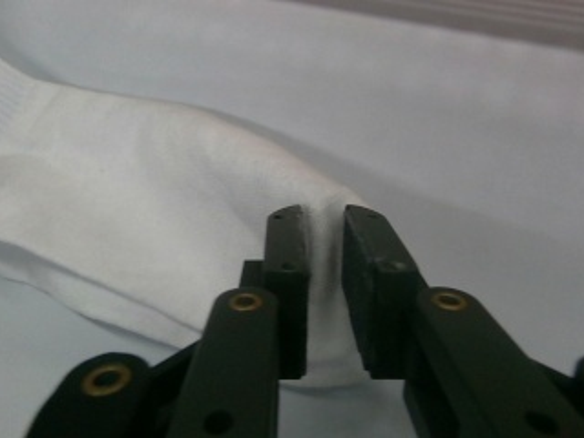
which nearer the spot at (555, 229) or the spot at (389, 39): the spot at (555, 229)
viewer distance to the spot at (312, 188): 11.1cm
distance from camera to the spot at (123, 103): 16.5cm
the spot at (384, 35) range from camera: 16.2cm
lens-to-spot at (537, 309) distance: 12.1cm
